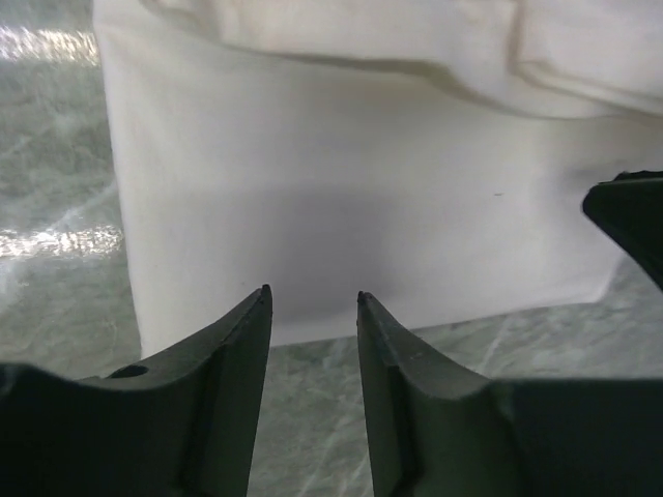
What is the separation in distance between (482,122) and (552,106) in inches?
1.37

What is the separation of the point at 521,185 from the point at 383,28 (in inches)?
4.27

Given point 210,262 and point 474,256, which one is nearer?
point 210,262

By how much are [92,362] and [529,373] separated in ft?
0.86

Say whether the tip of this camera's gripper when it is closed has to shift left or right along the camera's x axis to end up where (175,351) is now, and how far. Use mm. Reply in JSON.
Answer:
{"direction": "left", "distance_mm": 28}

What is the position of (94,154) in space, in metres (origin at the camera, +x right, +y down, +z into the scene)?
(-0.088, -0.036, 0.151)

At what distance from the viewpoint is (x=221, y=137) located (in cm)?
15.9

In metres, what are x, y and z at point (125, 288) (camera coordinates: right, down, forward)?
(-0.087, 0.016, 0.171)

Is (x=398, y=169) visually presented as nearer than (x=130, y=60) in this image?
No

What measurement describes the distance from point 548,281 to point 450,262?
0.260ft

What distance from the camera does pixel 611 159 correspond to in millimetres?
217

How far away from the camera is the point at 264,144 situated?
0.541 ft

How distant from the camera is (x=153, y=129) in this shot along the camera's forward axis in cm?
15.2

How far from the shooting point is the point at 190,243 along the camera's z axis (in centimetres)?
17.0

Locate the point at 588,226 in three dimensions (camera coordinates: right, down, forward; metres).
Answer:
(0.154, -0.015, 0.238)

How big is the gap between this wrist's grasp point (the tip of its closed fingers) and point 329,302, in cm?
5.5

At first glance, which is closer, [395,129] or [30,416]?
[30,416]

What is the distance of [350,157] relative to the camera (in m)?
0.18

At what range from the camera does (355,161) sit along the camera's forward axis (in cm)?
17.9

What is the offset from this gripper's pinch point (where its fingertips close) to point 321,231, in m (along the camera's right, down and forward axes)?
(0.002, -0.027, 0.037)

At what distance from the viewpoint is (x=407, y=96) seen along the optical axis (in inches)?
6.98

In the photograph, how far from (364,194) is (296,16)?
0.252 feet

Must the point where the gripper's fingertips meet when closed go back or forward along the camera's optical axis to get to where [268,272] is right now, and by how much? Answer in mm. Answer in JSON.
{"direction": "forward", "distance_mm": 37}

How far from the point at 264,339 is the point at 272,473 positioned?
16.1 centimetres

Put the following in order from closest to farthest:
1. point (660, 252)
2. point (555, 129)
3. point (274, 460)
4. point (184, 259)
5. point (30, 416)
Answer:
point (30, 416), point (660, 252), point (184, 259), point (555, 129), point (274, 460)

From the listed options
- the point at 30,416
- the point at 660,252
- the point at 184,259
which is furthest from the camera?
the point at 184,259

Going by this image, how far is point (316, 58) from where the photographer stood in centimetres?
15.9
